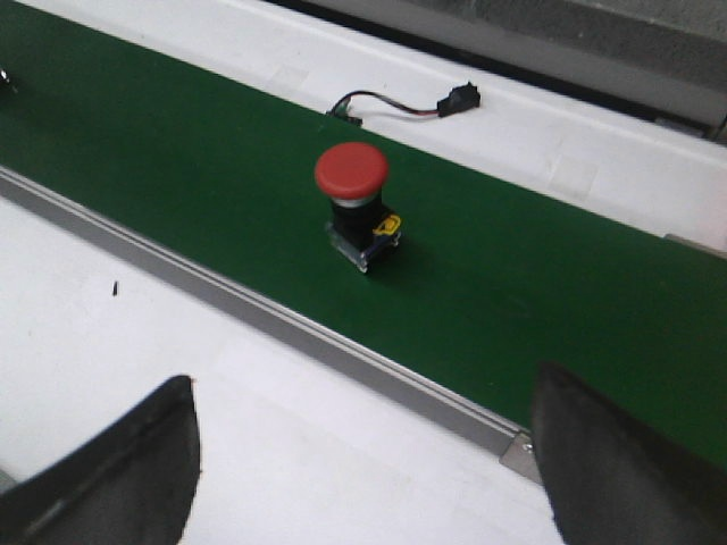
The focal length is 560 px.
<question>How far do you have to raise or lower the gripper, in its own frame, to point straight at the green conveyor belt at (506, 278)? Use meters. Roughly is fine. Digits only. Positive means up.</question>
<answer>-0.06</answer>
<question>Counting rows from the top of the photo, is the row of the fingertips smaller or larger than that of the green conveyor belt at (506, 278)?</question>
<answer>Larger.</answer>
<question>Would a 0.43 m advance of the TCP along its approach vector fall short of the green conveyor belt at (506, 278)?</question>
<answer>No.</answer>
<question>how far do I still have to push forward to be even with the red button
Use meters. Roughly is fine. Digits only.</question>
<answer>0.19</answer>
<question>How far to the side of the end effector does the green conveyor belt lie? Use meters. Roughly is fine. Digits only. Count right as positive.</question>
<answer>0.08</answer>
